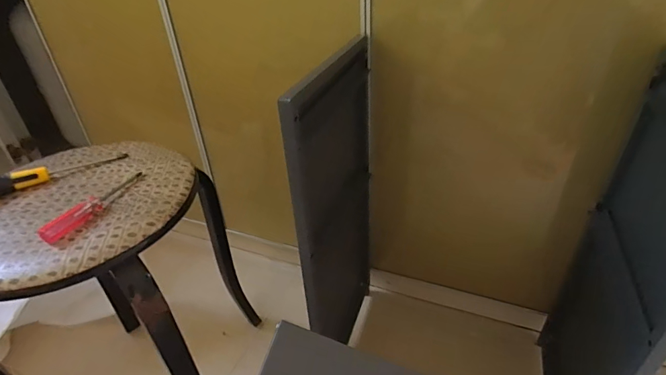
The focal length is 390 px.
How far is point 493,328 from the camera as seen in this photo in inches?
33.60

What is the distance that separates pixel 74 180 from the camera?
50.4 centimetres

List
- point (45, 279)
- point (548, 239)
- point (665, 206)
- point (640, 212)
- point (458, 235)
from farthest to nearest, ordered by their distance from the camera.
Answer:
point (458, 235) > point (548, 239) > point (640, 212) > point (665, 206) > point (45, 279)

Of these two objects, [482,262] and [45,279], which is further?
[482,262]

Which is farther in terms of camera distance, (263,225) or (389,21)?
(389,21)

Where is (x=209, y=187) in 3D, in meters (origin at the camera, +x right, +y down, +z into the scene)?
(-0.204, 0.001, 0.634)

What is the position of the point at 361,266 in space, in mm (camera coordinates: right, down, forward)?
(59, 164, 801)

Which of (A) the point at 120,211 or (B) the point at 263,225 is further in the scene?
(B) the point at 263,225

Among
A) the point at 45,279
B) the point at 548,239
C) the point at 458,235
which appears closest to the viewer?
the point at 45,279

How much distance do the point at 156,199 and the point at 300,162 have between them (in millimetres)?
188

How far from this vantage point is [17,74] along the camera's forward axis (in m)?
1.171

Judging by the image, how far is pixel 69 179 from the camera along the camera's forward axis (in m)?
0.509

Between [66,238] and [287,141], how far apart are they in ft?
0.836

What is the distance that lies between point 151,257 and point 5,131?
73.8 centimetres

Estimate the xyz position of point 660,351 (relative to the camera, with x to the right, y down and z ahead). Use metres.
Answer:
(0.311, 0.156, 0.366)

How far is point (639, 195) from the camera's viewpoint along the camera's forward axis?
49.5 cm

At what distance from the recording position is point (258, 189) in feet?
3.376

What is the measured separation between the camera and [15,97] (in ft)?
3.924

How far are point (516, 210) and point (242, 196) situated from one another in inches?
27.36

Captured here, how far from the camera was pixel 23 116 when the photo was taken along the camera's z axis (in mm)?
1215

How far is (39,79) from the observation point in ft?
3.931

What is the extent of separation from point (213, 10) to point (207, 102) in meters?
0.209

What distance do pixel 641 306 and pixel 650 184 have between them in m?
0.150
